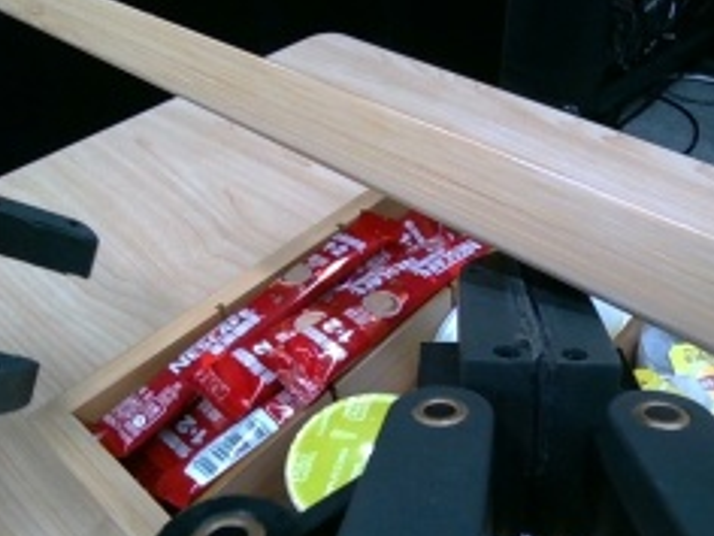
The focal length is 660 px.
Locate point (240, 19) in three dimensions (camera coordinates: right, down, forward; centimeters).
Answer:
(-23.2, -50.8, 141.4)

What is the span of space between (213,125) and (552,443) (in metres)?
0.524

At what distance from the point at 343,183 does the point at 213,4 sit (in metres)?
1.007

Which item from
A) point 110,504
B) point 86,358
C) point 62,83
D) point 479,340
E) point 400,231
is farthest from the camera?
point 62,83

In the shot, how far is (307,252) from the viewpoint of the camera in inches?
12.12

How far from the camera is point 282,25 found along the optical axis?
4.804ft

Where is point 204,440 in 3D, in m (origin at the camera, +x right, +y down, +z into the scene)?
(-0.058, 0.067, 0.266)

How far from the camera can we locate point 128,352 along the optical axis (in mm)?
276

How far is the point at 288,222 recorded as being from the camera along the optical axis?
1.484 feet

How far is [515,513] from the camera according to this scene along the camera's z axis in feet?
0.264

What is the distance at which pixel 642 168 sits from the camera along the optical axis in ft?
1.463

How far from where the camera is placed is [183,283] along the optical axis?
16.57 inches

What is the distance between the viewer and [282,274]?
30.1 cm

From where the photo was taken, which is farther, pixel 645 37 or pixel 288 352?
pixel 645 37

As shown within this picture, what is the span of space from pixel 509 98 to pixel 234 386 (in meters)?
0.386

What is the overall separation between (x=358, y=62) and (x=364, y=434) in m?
0.470

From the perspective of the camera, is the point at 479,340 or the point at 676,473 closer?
the point at 676,473
